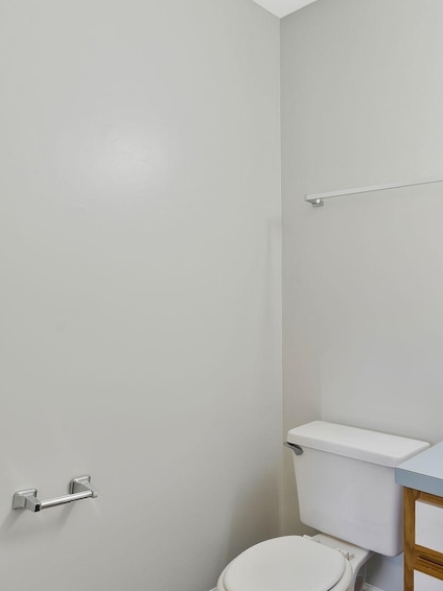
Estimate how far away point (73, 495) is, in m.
1.532
